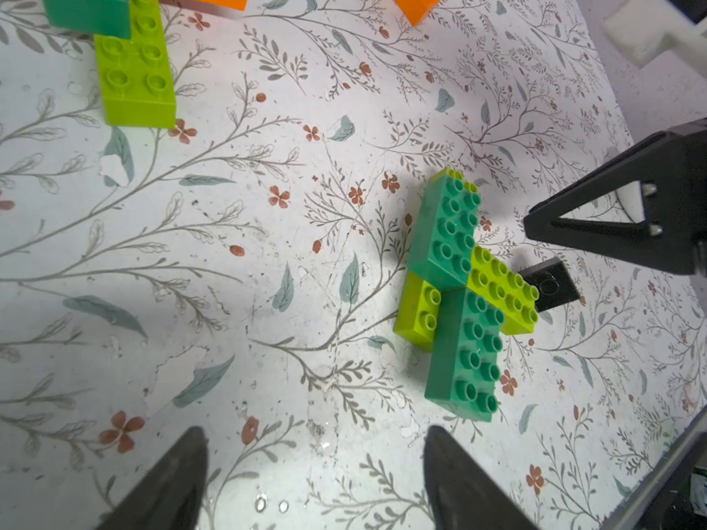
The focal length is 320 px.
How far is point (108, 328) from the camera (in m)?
0.14
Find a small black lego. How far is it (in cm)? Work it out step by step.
Pixel: (548, 289)
Opposite edges: (539, 263), (560, 306)
Size in pixels = sqrt((560 - 539)^2 + (306 - 263)^2) = 48 px
True size: about 3.8 cm
Depth = focal length * true size / size in pixels = 320 * 3.8 / 48 = 25.3 cm
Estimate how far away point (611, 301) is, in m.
0.35
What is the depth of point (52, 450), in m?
0.12
